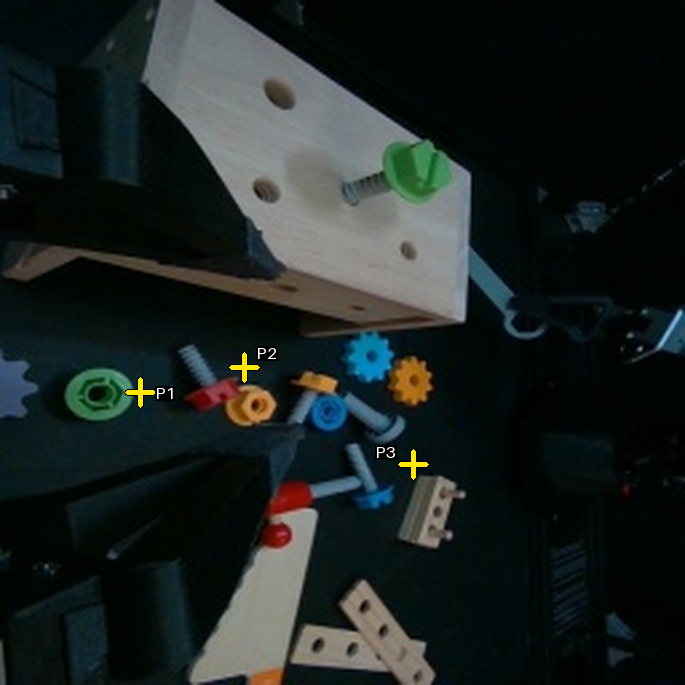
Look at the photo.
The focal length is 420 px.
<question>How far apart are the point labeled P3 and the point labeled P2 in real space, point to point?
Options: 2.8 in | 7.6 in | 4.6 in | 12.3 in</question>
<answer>7.6 in</answer>
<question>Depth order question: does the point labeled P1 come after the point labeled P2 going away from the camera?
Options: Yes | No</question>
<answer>No</answer>
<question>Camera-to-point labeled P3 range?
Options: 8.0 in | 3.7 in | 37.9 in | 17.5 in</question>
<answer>17.5 in</answer>
